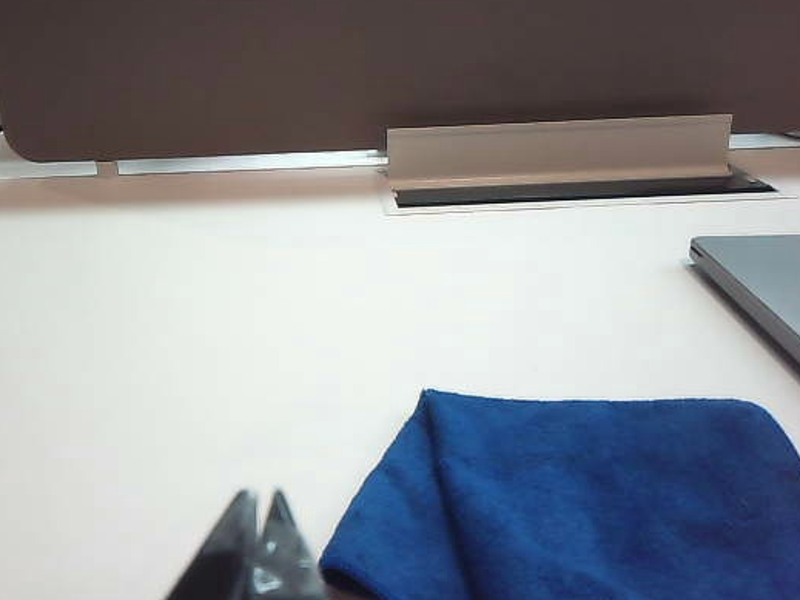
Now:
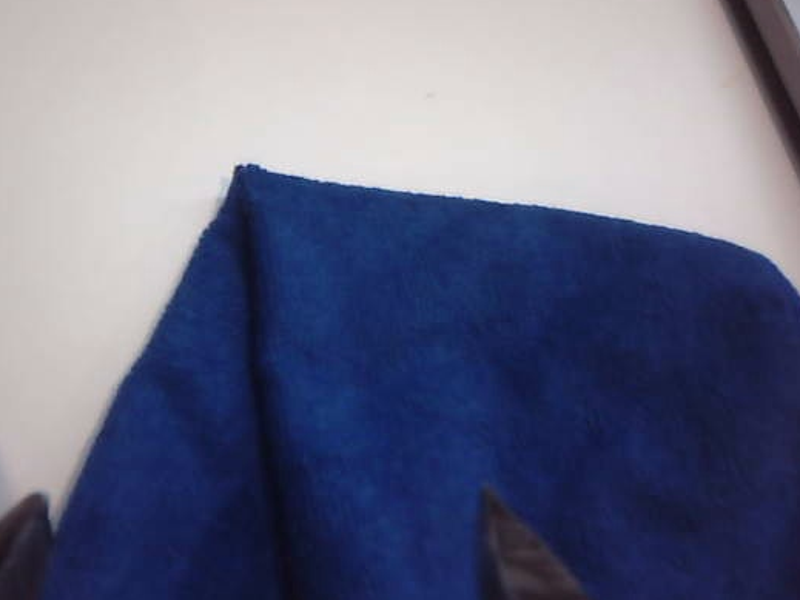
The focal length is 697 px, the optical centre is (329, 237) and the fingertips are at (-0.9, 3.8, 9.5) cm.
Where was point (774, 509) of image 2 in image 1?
[790, 532]
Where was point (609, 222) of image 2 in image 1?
[646, 402]
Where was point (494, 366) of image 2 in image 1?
[584, 473]
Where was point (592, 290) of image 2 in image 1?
[640, 432]
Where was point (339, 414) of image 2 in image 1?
[486, 485]
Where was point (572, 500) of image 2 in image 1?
[642, 532]
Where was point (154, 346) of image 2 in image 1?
[382, 459]
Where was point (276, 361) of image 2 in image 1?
[448, 461]
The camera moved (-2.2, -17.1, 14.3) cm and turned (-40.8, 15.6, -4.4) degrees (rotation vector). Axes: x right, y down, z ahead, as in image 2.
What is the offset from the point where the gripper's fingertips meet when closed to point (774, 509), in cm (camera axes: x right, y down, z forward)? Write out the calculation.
Match in image 1: (790, 532)
Lens distortion: small
With the camera's turn undone = (790, 532) rotated by (40.8, -15.6, 4.4) degrees = (536, 29)
Parallax in y = 29 - 509 = -480 px
Pixels from centre = 29 - 237 = -208 px
Depth = (focal length * move down - pixels from centre * move ahead) / parallax = (697 * (-17.1) - (-208) * 14.3) / (-480) = (-11918.7 - (-2974.4)) / (-480) = -8944.3 / (-480) = 18.6 cm
Right of the camera = (x - centre x) * depth / focal length = (774 - 329) * 18.6 / 697 = 11.9 cm
Down from the camera = (y - centre y) * depth / focal length = (509 - 237) * 18.6 / 697 = 7.3 cm
Offset = (right, down, depth) - fingertips = (11.9, 7.3, 18.6) - (-0.9, 3.8, 9.5) = (12.8, 3.5, 9.1) cm
Between the fingers? no
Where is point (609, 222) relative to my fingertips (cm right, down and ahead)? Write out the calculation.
Match in image 1: (646, 402)
Lens distortion: small
With the camera's turn undone = (646, 402) rotated by (40.8, -15.6, 4.4) degrees = (454, -102)
Parallax in y = -102 - 222 = -324 px
Pixels from centre = -102 - 237 = -339 px
Depth = (focal length * move down - pixels from centre * move ahead) / parallax = (697 * (-17.1) - (-339) * 14.3) / (-324) = (-11918.7 - (-4847.7)) / (-324) = -7071 / (-324) = 21.8 cm
Right of the camera = (x - centre x) * depth / focal length = (609 - 329) * 21.8 / 697 = 8.8 cm
Down from the camera = (y - centre y) * depth / focal length = (222 - 237) * 21.8 / 697 = -0.5 cm
Offset = (right, down, depth) - fingertips = (8.8, -0.5, 21.8) - (-0.9, 3.8, 9.5) = (9.7, -4.3, 12.3) cm
Between the fingers? no
